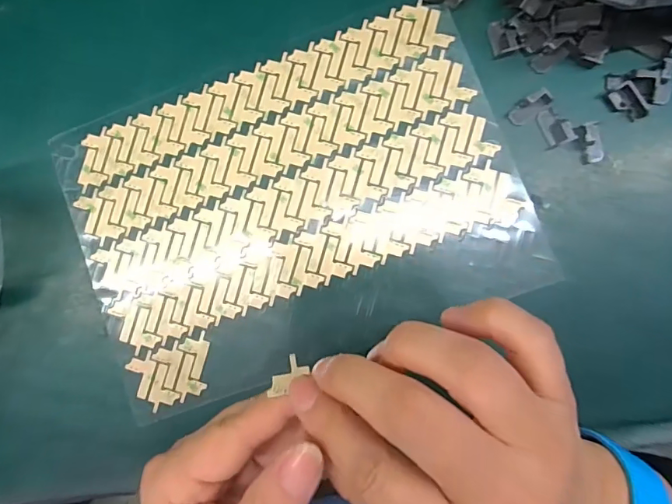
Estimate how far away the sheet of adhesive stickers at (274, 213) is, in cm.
26.9
